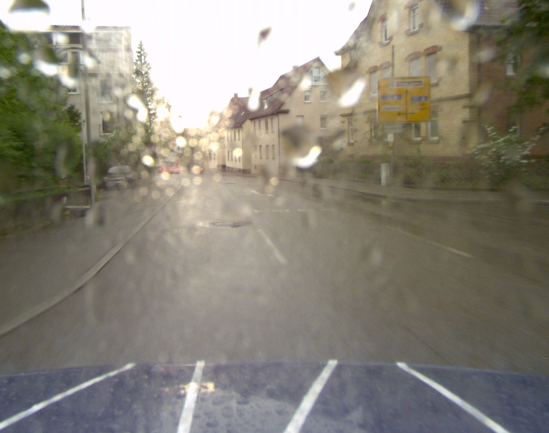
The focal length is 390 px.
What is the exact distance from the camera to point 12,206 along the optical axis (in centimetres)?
786

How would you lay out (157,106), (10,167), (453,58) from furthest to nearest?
1. (157,106)
2. (453,58)
3. (10,167)

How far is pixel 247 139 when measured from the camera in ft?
178

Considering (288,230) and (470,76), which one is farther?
(470,76)

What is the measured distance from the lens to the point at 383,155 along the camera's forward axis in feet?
85.9

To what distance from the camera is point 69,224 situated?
31.8 feet

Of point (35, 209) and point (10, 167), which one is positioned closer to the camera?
point (10, 167)

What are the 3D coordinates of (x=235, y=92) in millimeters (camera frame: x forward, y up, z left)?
(73642, 24076, 7791)

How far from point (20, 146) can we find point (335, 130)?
38589 millimetres

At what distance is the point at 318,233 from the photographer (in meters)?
8.98

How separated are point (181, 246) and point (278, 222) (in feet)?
10.8

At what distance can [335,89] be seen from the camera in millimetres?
42951

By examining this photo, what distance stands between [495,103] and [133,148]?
71.3ft

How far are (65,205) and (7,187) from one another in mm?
2472

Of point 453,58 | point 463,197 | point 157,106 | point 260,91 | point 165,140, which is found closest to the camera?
point 463,197

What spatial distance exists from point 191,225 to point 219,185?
1509 cm

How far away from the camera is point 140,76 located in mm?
31869

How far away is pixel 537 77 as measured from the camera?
14317 millimetres

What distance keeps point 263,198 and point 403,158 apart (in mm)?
11617

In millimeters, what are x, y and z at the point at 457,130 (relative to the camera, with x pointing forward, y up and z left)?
(20925, 4349, -8741)

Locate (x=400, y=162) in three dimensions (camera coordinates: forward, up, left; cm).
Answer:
(2417, 325, -700)

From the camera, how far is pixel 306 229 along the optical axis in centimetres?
935
